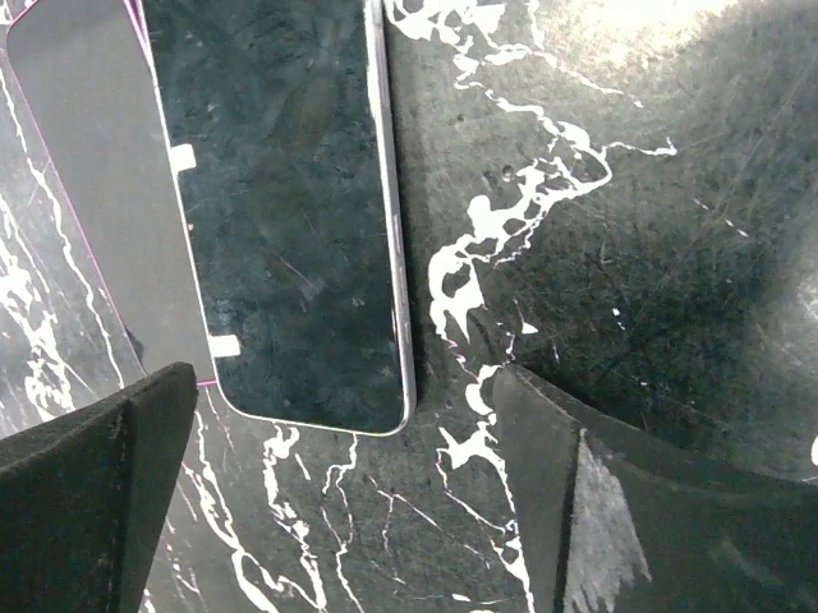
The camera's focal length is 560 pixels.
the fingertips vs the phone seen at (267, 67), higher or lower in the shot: Lower.
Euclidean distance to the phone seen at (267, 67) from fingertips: 8.4 cm.
